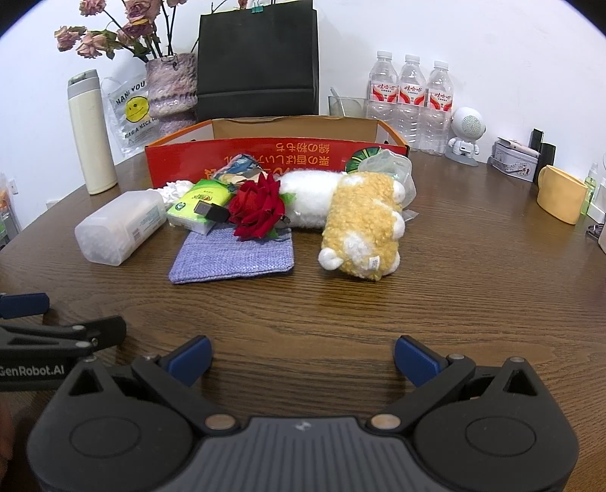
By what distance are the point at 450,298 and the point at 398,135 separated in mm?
238

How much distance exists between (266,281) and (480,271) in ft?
0.60

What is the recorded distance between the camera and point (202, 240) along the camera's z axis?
24.1 cm

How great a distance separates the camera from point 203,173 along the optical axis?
316mm

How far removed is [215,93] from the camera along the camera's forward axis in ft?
1.58

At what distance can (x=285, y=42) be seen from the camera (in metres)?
0.40

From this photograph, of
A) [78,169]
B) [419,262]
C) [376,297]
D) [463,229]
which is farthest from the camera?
[78,169]

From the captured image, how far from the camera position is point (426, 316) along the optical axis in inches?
6.96

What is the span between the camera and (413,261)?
22.6cm

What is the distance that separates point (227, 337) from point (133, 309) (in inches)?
3.23

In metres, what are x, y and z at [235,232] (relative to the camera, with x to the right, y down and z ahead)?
(-0.060, -0.035, 0.236)

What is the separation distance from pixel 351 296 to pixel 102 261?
0.23 metres

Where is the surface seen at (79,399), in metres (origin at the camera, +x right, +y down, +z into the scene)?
(-0.060, 0.033, 0.051)

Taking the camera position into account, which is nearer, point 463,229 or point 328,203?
point 328,203

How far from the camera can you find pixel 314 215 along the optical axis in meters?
0.23

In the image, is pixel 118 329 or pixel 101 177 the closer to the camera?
pixel 118 329

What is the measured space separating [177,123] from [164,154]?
0.33 metres

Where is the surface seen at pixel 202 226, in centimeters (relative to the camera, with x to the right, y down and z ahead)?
(-9.3, -4.3, 24.2)

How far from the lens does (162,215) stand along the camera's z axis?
0.26 m

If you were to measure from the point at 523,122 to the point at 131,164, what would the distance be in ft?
3.15

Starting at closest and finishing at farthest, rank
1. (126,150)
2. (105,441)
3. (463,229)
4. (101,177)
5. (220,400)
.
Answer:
(105,441), (220,400), (463,229), (101,177), (126,150)

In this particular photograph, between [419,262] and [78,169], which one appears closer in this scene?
[419,262]

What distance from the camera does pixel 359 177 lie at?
216mm
